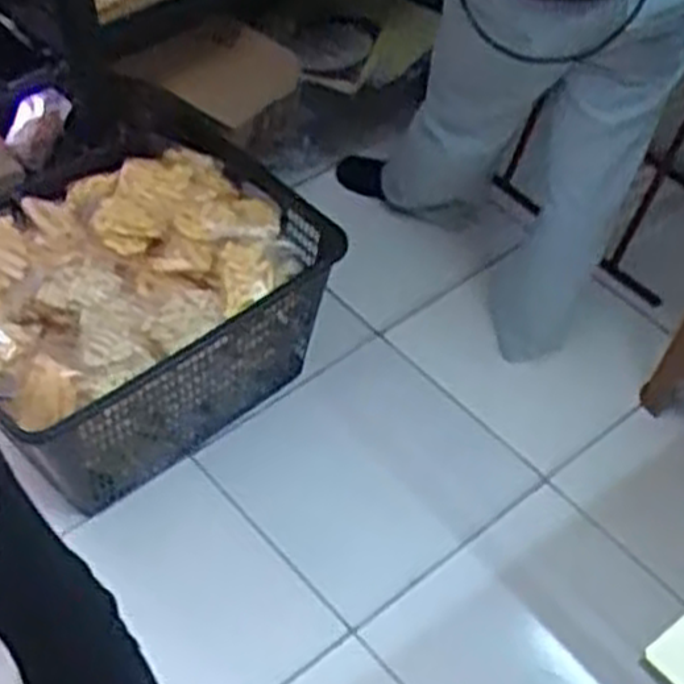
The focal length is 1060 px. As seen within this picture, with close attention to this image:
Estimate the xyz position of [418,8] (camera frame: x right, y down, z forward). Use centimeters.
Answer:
(13.2, -57.0, 184.5)

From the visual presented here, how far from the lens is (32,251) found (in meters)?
1.501

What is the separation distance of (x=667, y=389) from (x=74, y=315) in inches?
37.49

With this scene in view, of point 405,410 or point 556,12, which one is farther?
point 405,410

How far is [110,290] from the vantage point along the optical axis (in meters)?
1.482

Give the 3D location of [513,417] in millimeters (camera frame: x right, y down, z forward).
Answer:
(290, 127, 1774)

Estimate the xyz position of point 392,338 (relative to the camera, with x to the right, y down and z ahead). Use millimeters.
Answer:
(88, -6, 1848)

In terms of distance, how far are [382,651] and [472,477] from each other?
0.403 m

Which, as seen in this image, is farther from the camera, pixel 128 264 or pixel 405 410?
pixel 405 410

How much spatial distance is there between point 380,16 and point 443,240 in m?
0.426

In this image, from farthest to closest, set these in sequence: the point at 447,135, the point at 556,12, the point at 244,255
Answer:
1. the point at 447,135
2. the point at 244,255
3. the point at 556,12

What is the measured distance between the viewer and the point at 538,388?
178.7 centimetres

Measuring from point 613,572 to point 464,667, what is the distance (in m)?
0.268

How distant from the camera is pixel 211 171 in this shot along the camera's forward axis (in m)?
1.617

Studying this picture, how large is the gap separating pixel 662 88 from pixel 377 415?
723 mm

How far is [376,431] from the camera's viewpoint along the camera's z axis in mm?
1850

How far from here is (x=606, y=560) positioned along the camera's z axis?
154.9cm

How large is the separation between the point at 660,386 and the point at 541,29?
723 mm

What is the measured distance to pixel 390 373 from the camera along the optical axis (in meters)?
1.844

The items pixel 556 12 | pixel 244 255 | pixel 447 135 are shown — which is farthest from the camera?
pixel 447 135

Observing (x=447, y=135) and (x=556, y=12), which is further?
(x=447, y=135)

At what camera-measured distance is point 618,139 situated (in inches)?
63.61

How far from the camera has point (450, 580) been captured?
1.529m
